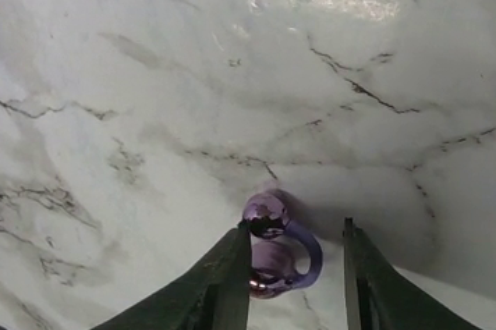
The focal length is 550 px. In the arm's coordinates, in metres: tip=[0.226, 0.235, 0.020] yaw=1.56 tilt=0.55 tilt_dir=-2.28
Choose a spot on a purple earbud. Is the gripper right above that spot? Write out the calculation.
Purple earbud: at (276, 276)
Spot straight below the gripper: (305, 227)
Offset right in the image ≈ -0.005 m
Offset up in the image ≈ -0.012 m
Image right, in the arm's axes = (cos(yaw), sin(yaw)) = (cos(1.56), sin(1.56)) = (0.011, 1.000)
Image up, in the arm's axes = (-sin(yaw), cos(yaw)) = (-1.000, 0.011)
Move = offset right * image right + offset up * image up = -0.005 * (0.011, 1.000) + (-0.012) * (-1.000, 0.011) = (0.012, -0.005) m
Goal = tip + move = (0.226, 0.235) + (0.012, -0.005) = (0.238, 0.230) m
Distance to move = sqrt(0.012^2 + (-0.005)^2) = 0.013 m
Lined up (within 0.02 m)? 0.013 < 0.02, so yes
